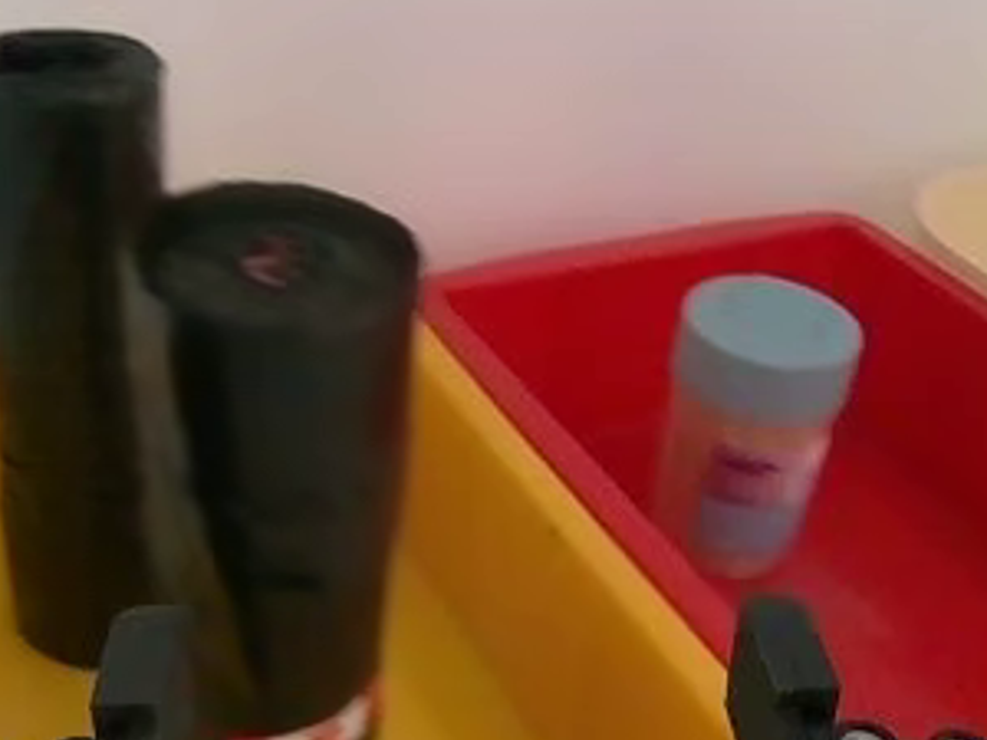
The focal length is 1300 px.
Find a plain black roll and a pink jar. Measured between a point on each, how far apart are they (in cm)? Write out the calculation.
Plain black roll: at (47, 110), depth ≈ 26.2 cm
Pink jar: at (764, 350), depth ≈ 36.0 cm
Difference across the image ≈ 17.5 cm
Depth difference = 36.0 - 26.2 = 9.8 cm
Straight-line distance = sqrt(difference across the image^2 + depth difference^2) = sqrt(17.5^2 + 9.8^2) = 20.1 cm
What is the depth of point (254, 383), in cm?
19.3
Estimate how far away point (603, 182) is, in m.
0.470
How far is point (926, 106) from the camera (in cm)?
51.1
